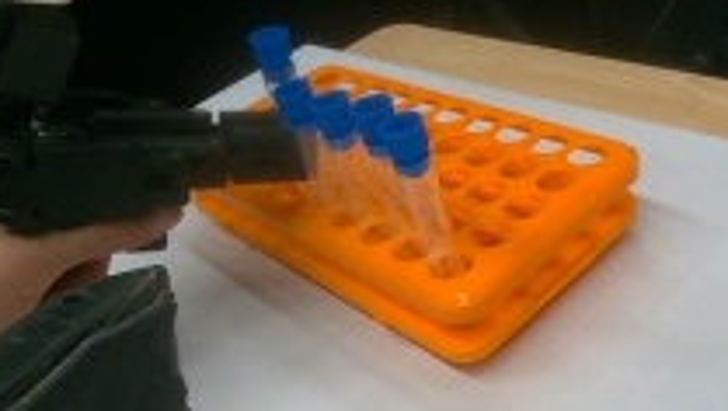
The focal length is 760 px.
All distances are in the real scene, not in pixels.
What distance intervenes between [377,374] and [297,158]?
10.0cm

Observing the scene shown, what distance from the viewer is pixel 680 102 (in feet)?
1.57

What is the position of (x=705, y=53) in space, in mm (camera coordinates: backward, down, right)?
(-1584, -332, 743)

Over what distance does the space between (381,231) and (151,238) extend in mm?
94

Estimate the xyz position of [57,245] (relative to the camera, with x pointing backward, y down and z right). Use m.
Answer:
(-0.298, 0.015, -0.112)

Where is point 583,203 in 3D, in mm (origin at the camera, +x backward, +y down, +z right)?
(-312, -1, 93)

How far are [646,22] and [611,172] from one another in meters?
1.39

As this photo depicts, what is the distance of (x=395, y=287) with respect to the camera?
310 millimetres

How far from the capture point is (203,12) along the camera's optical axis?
1.31 meters

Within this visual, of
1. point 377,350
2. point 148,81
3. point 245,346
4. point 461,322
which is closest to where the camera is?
point 461,322

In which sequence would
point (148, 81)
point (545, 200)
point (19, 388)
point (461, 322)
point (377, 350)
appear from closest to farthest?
point (19, 388) < point (461, 322) < point (545, 200) < point (377, 350) < point (148, 81)

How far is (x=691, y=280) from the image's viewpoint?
31.8 centimetres

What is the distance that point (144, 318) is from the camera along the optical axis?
0.08 meters

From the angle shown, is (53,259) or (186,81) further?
(186,81)

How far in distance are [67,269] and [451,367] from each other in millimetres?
159

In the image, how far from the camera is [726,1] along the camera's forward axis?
5.121 feet

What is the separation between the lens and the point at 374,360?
1.103 ft

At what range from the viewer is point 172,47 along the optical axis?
1272 millimetres

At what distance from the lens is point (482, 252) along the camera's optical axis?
299 mm

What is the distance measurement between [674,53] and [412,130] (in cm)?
150.9

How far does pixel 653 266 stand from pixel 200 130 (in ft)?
0.69

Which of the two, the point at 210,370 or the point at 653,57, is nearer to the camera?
the point at 210,370
